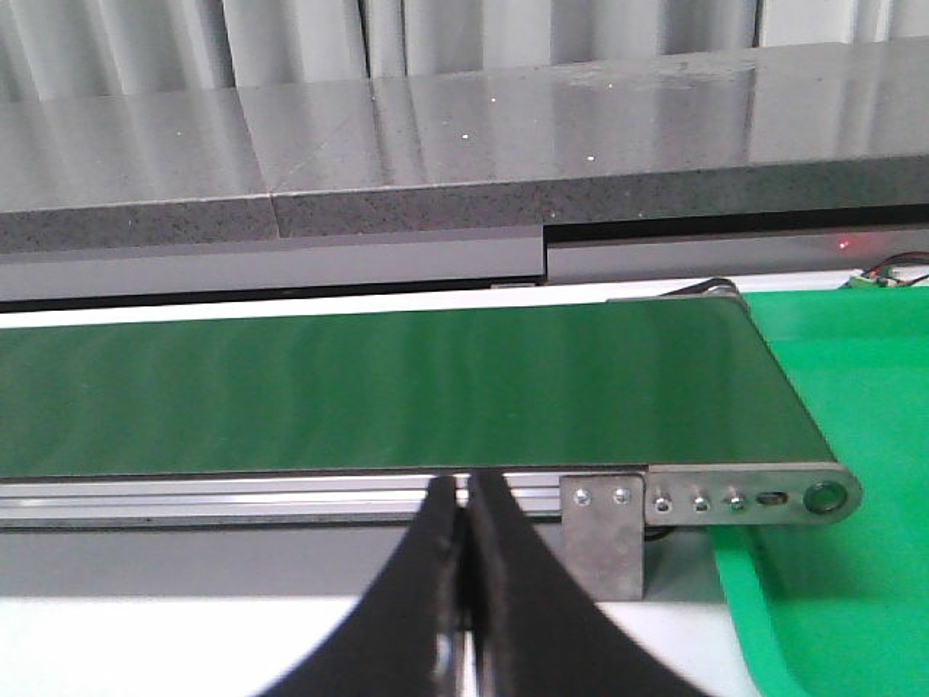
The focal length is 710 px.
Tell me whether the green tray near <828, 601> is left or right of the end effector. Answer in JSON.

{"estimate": "right"}

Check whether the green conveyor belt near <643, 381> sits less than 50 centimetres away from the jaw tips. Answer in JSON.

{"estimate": true}

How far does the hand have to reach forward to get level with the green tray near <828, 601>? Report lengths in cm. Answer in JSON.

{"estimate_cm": 14.3}

